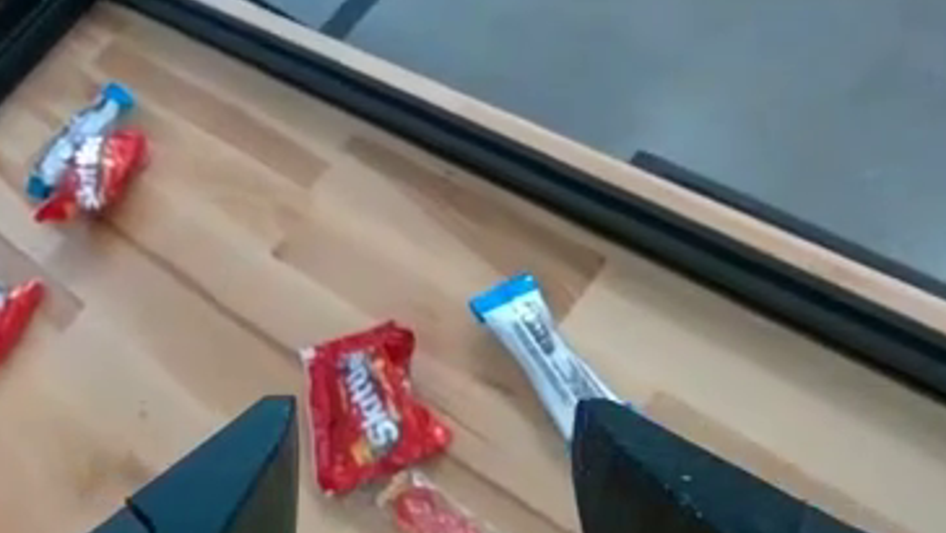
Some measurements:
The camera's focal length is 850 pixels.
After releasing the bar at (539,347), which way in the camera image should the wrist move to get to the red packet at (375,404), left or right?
Left
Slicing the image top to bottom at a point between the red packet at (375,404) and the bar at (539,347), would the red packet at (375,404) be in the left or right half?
Left
